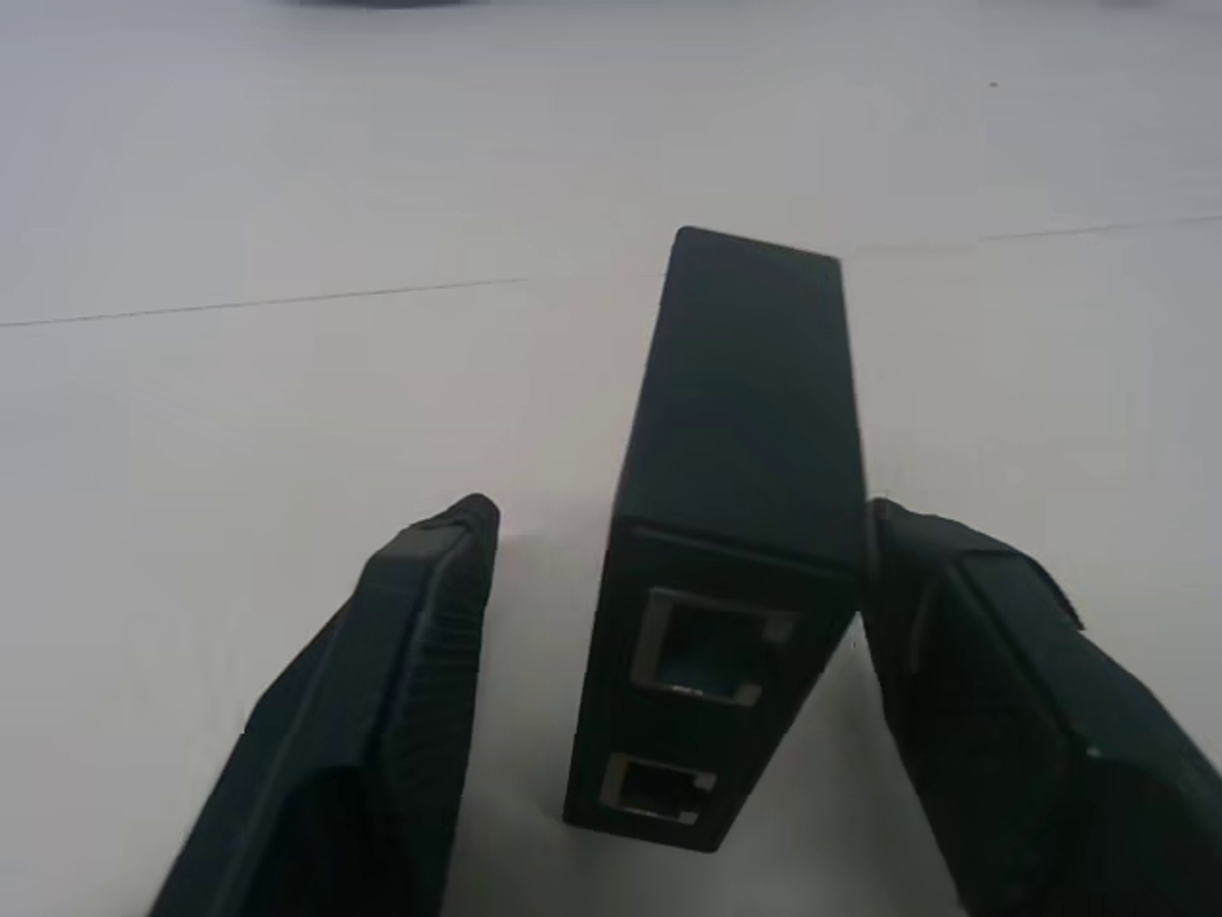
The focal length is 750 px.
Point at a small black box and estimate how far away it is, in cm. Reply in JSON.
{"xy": [736, 537], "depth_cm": 6.1}
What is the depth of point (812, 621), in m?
0.06
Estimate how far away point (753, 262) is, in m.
0.09
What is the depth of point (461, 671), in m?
0.08
